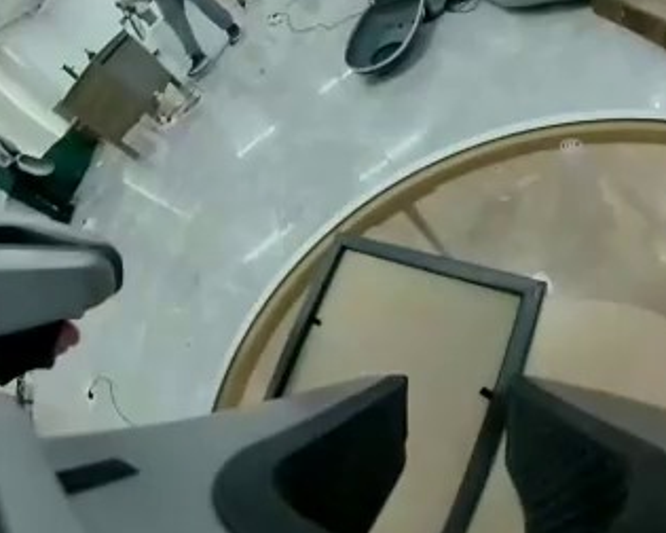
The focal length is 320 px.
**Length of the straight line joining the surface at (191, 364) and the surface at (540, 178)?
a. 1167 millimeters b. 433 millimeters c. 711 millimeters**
a

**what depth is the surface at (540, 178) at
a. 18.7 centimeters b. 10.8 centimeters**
a

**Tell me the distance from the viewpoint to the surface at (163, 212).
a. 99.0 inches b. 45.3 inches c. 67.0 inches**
c

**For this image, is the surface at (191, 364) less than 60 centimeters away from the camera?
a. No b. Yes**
a

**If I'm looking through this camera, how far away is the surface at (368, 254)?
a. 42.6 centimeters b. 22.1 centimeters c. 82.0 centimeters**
b

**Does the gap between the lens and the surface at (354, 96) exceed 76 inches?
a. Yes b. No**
b

